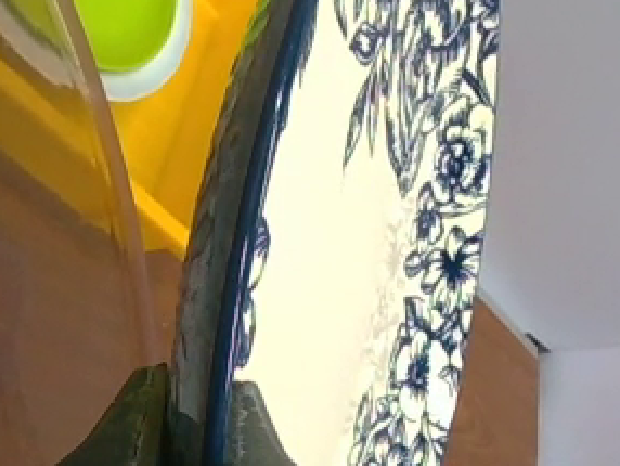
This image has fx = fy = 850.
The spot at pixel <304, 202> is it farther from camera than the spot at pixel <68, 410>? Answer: No
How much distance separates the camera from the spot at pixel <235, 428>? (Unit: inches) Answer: Around 4.4 inches
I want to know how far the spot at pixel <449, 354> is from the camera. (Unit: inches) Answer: Around 10.9 inches
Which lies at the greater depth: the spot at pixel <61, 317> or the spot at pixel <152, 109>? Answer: The spot at pixel <152, 109>
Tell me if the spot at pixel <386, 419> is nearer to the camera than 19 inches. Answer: Yes
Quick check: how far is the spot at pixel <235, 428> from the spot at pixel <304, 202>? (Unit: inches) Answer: Around 3.2 inches
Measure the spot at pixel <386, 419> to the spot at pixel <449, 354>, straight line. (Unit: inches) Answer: Around 1.5 inches
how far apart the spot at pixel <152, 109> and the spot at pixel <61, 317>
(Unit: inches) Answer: Around 9.5 inches
